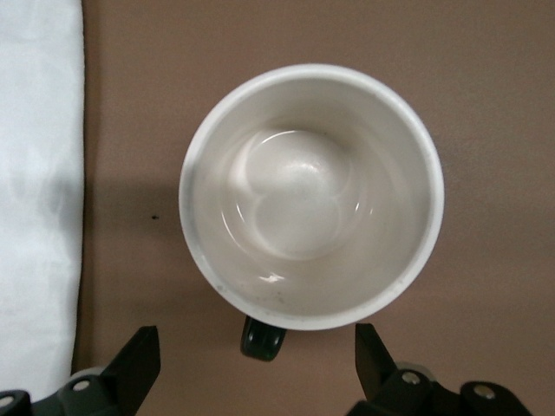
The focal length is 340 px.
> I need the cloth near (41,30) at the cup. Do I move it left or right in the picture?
right
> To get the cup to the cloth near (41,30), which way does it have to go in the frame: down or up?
up
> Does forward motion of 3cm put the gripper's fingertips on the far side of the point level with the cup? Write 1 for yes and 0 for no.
0
